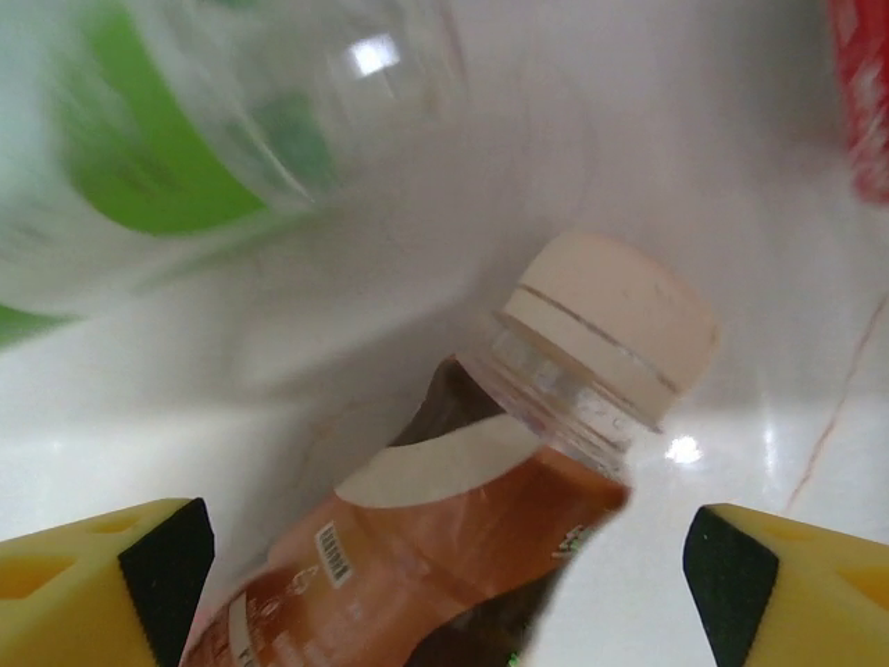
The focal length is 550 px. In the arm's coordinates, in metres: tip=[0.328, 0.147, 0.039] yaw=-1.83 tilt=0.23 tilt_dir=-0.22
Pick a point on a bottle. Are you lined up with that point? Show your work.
Bottle: at (436, 552)
Where the gripper would land: (449, 528)
Gap right in the image ≈ -0.001 m
Gap up in the image ≈ 0.012 m (as if seen from straight overhead; perspective puts the point's pixel below the landing spot)
Image right, in the arm's axes = (cos(yaw), sin(yaw)) = (cos(-1.83), sin(-1.83)) = (-0.256, -0.967)
Image up, in the arm's axes = (-sin(yaw), cos(yaw)) = (0.967, -0.256)
Move = gap right × image right + gap up × image up = -0.001 × (-0.256, -0.967) + 0.012 × (0.967, -0.256) = (0.012, -0.002) m
New position = tip + move = (0.328, 0.147) + (0.012, -0.002) = (0.340, 0.145) m
Distance to move = √(0.012² + (-0.002)²) = 0.012 m
Lined up (within 0.02 m)? 0.012 < 0.02, so yes
